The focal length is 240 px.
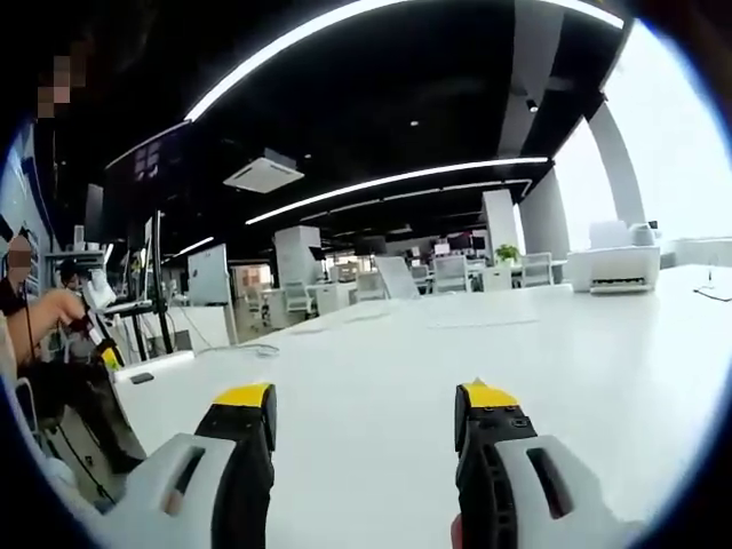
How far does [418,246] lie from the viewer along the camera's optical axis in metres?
5.340

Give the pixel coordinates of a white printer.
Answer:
(611, 265)

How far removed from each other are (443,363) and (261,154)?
3.258 metres

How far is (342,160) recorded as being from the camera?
3602 millimetres

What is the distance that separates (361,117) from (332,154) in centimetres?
99.2

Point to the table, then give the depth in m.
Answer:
[379, 366], 0.373 m

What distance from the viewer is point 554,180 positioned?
333.9 cm

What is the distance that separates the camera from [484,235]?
515.1 cm

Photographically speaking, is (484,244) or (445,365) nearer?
(445,365)

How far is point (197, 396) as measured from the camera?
260mm

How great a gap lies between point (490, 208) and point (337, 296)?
13.066 feet

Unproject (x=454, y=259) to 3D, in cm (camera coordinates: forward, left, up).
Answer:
(309.0, -120.5, 26.1)

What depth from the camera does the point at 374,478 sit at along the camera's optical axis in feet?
0.438

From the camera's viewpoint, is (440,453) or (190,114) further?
(190,114)

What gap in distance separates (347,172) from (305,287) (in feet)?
7.179

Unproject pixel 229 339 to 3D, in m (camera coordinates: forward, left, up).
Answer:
(2.100, 1.374, -0.615)

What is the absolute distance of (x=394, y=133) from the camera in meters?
2.927

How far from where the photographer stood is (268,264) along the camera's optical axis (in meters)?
5.360
